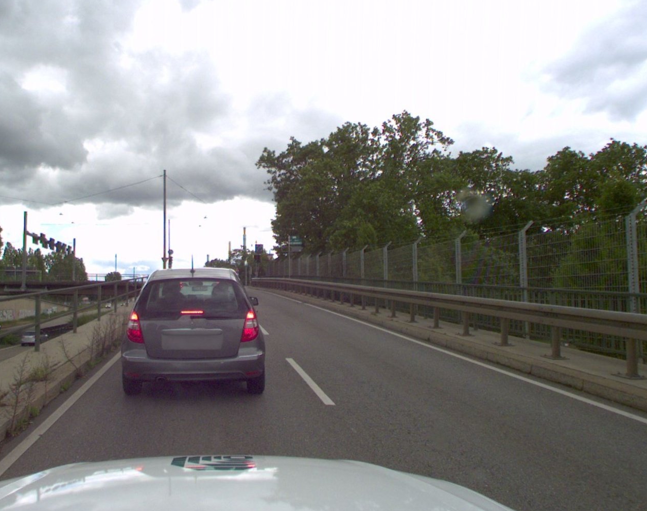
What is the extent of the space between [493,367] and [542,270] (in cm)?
288

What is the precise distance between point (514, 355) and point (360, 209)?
25.0 meters

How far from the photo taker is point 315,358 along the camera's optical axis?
342 inches

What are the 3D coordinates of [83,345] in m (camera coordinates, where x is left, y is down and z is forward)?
(4.35, 1.61, 8.31)

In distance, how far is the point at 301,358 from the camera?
8685mm

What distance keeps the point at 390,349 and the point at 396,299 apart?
4.74 m

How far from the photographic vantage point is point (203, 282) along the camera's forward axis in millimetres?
5751

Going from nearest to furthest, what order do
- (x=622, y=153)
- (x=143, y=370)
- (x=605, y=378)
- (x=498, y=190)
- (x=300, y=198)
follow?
1. (x=143, y=370)
2. (x=605, y=378)
3. (x=300, y=198)
4. (x=498, y=190)
5. (x=622, y=153)

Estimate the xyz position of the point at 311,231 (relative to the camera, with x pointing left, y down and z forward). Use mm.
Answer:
(1255, -1728, 38638)

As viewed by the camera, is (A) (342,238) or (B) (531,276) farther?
(A) (342,238)

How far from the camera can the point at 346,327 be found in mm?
13225

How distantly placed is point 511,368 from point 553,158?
69927mm

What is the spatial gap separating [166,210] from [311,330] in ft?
133

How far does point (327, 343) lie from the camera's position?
34.2 ft

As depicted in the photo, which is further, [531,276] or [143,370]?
[531,276]

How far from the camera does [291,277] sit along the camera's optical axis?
33.9 meters

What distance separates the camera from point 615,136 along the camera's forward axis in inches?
2769

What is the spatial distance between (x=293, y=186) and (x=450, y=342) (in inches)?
1298

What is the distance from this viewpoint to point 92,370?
6.87 m

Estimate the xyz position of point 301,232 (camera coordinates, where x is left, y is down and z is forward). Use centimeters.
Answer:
(205, -177, 4020)

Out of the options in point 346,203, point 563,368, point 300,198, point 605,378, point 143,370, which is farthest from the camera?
point 346,203

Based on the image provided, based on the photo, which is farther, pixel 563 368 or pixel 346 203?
pixel 346 203

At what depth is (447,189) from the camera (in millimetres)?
39397
